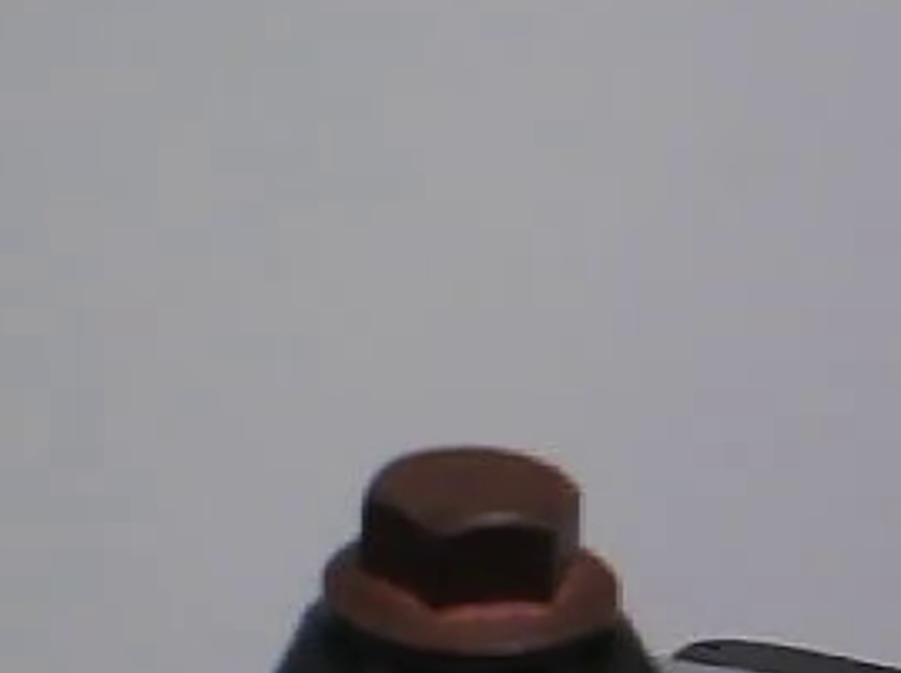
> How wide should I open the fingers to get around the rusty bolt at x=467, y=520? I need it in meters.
0.014
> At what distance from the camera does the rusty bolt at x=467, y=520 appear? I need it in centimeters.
10.7
